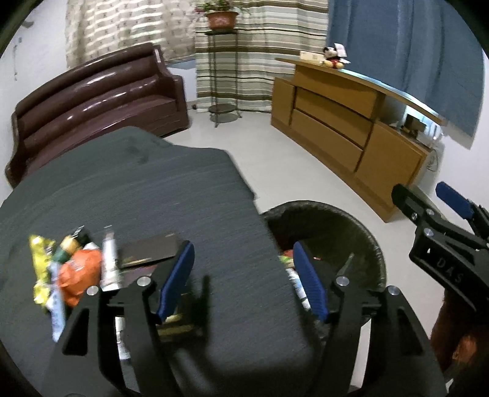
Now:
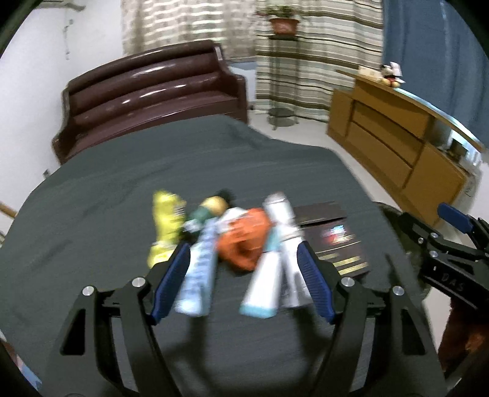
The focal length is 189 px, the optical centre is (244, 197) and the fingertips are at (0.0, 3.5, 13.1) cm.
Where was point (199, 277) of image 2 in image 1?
[56, 315]
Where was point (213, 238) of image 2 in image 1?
[58, 280]
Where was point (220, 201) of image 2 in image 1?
[71, 241]
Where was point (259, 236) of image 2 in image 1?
[81, 281]
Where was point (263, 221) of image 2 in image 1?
[84, 265]
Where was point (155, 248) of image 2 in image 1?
[36, 286]
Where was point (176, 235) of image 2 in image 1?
[46, 274]
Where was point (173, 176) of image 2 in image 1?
[57, 211]
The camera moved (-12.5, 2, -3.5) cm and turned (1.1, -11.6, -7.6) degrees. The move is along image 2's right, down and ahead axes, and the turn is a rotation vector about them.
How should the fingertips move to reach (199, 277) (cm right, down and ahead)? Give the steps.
Same point in image 1: (56, 315)
Lens distortion: too large to triangulate
Depth by eye ≈ 14.0 cm
Right of the camera ≈ -3.7 cm
Down from the camera ≈ 6.5 cm
From the fingertips = (right, down, depth) − fingertips = (-3.7, 6.5, 14.0) − (0.0, 3.5, 13.1) = (-3.7, 3.0, 0.9) cm
Between the fingers? no
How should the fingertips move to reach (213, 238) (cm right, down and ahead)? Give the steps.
Same point in image 1: (58, 280)
Lens distortion: too large to triangulate
Depth by eye ≈ 15.6 cm
Right of the camera ≈ -2.7 cm
Down from the camera ≈ 3.5 cm
From the fingertips = (right, down, depth) − fingertips = (-2.7, 3.5, 15.6) − (0.0, 3.5, 13.1) = (-2.7, 0.0, 2.5) cm
Between the fingers? no
